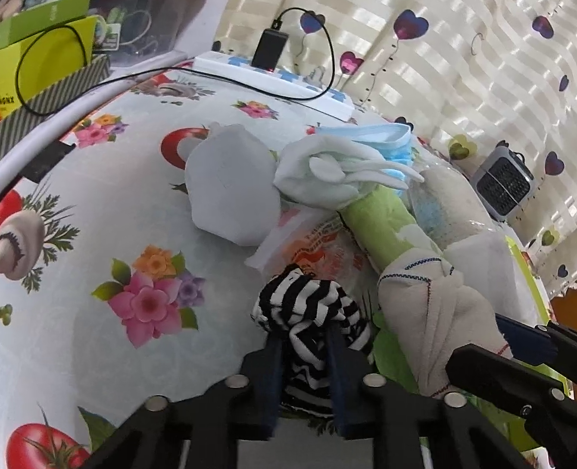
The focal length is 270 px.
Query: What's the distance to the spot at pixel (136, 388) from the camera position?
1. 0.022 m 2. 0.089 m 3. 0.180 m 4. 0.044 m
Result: 2
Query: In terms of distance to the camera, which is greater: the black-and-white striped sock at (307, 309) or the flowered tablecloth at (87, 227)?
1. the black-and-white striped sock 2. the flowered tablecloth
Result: 2
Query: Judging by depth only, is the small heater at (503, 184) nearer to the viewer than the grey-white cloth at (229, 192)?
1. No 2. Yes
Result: 1
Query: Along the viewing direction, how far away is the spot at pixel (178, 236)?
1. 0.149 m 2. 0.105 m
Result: 1
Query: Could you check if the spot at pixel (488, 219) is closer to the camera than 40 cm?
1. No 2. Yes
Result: 2
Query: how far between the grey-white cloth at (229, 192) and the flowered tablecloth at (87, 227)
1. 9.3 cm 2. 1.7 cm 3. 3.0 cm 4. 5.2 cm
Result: 1
